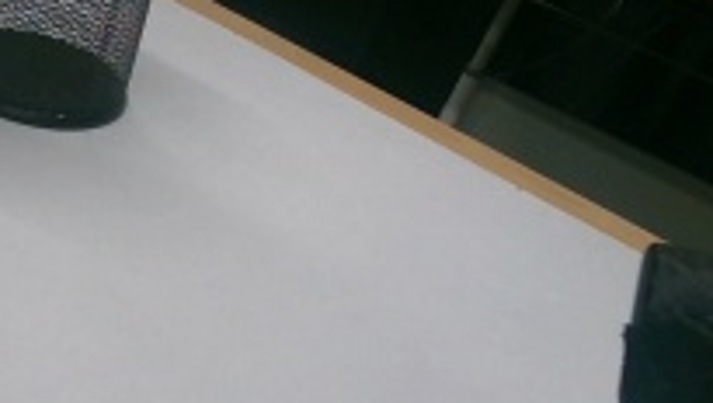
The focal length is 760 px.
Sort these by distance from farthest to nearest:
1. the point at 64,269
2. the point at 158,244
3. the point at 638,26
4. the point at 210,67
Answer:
the point at 638,26 → the point at 210,67 → the point at 158,244 → the point at 64,269

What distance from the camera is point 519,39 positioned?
171.9cm

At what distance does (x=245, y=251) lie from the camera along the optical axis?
286 mm

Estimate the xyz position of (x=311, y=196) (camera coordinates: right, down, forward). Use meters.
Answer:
(-0.022, -0.002, 0.345)

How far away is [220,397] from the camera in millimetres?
217

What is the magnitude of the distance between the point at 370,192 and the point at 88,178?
0.466 ft

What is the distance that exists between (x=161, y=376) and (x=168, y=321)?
0.082 feet

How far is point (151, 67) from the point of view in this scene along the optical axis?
0.395 meters

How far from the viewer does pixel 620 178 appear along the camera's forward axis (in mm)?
1749

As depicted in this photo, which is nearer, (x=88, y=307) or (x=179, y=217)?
(x=88, y=307)

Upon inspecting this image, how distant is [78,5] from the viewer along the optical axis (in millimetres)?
281

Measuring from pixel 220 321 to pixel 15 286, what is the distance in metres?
0.067

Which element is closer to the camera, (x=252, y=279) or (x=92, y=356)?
(x=92, y=356)

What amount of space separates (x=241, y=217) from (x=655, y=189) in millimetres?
1578

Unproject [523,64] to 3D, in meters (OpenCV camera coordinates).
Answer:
(0.351, -0.298, 1.737)

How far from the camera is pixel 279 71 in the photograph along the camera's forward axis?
46.4 cm

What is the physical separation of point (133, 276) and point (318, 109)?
210 millimetres

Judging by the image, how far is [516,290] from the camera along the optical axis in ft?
1.146

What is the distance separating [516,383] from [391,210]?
10.9 cm

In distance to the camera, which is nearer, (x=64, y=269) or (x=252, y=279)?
(x=64, y=269)

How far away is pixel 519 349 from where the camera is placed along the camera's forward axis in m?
0.308

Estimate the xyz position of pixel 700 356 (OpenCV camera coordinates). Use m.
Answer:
(0.035, 0.016, 0.085)

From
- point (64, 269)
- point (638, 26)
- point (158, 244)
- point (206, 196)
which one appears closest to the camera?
point (64, 269)
